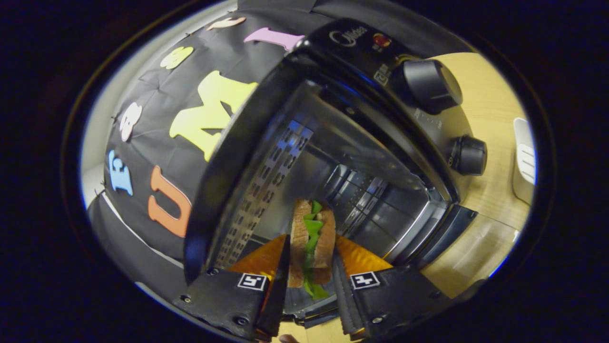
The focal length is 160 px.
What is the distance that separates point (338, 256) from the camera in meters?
0.093

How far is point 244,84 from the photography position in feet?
1.319

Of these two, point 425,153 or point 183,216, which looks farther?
point 183,216

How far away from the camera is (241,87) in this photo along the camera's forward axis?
1.320 feet

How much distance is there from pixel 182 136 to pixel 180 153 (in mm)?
71

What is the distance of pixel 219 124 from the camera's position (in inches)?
16.65

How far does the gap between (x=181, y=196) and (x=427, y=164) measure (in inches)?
25.67

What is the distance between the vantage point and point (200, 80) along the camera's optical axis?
0.365m

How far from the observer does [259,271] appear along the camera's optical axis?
0.070 metres

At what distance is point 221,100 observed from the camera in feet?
1.327

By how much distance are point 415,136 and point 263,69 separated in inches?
22.15

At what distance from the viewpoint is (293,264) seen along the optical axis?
0.318 feet

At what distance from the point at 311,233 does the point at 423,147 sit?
0.102 meters

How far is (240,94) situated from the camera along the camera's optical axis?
409 millimetres

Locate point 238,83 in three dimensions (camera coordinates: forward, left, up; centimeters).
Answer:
(39.6, 23.6, 36.0)

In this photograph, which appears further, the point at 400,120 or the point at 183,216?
the point at 183,216

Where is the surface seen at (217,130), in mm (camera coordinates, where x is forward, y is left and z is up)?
(426, 295, 168)

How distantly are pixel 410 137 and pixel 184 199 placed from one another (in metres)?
0.637

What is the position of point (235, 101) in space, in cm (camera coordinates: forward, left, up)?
(41.4, 23.7, 27.7)

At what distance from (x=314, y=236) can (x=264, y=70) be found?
0.570 metres
